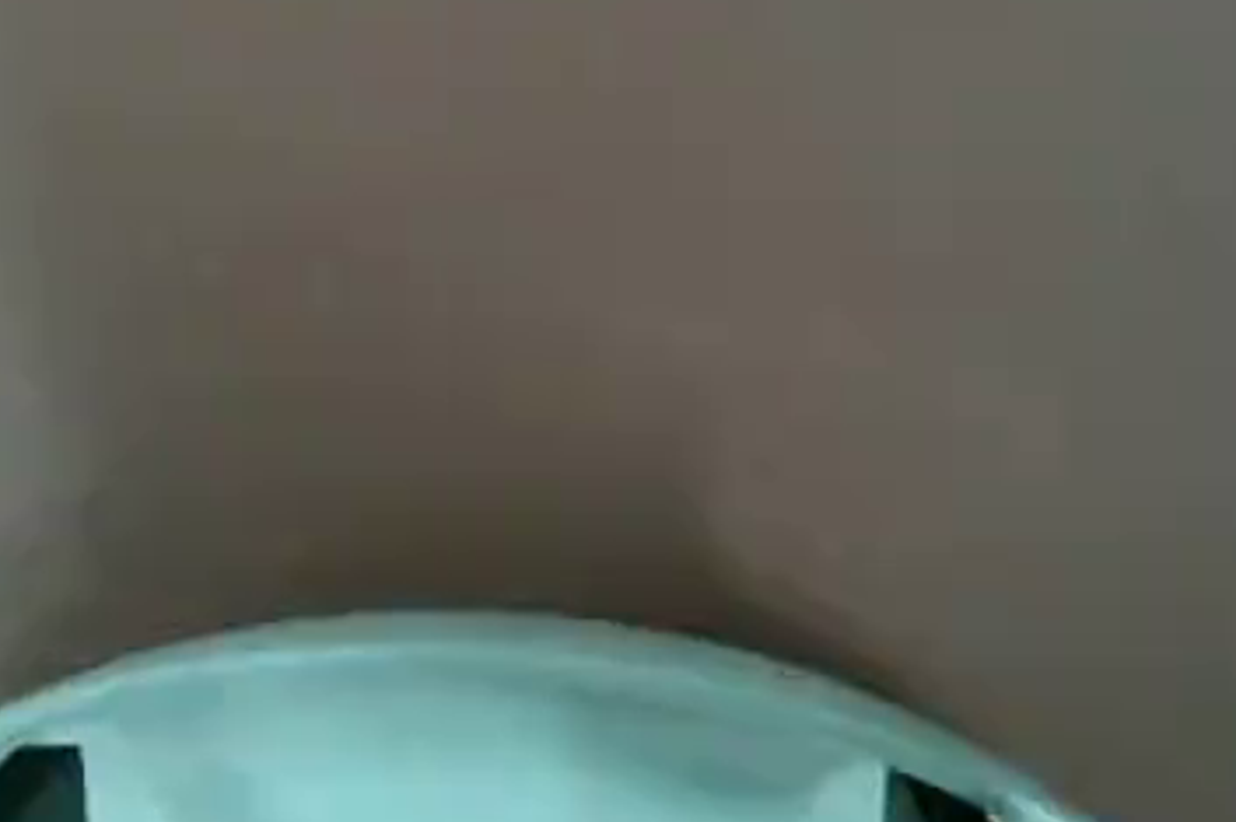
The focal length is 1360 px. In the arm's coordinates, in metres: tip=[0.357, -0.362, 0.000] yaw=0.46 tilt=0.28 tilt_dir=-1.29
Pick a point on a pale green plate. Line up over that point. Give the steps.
Pale green plate: at (474, 785)
Where the gripper would land: (494, 770)
Offset right in the image ≈ -0.002 m
Offset up in the image ≈ 0.001 m
Image right, in the arm's axes = (cos(yaw), sin(yaw)) = (cos(0.46), sin(0.46)) = (0.896, 0.444)
Image up, in the arm's axes = (-sin(yaw), cos(yaw)) = (-0.444, 0.896)
Move = offset right · image right + offset up · image up = -0.002 · (0.896, 0.444) + 0.001 · (-0.444, 0.896) = (-0.002, 0.000) m
Target = tip + move = (0.357, -0.362) + (-0.002, 0.000) = (0.355, -0.362) m
Distance to move = √((-0.002)² + 0.000²) = 0.002 m
Lined up to begin with (within 0.02 m)? 0.002 < 0.02, so yes
